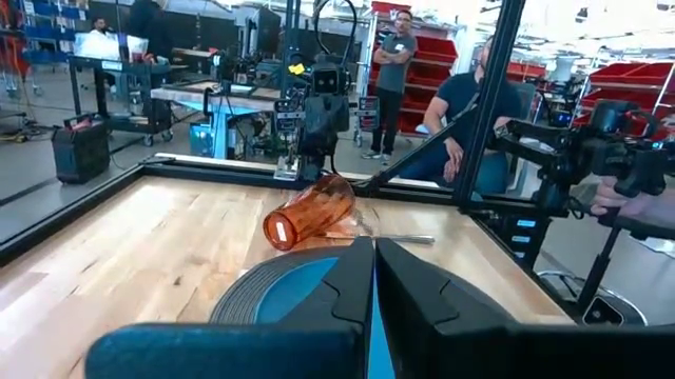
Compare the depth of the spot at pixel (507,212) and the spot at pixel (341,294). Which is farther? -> the spot at pixel (507,212)
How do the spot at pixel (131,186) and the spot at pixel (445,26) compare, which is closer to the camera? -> the spot at pixel (131,186)
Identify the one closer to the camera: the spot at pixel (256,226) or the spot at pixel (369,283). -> the spot at pixel (369,283)
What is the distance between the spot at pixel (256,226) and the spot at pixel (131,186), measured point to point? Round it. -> ~0.30 meters
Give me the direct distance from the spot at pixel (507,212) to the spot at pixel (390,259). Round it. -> ~0.85 meters
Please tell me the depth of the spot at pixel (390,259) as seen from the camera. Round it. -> ~0.09 meters
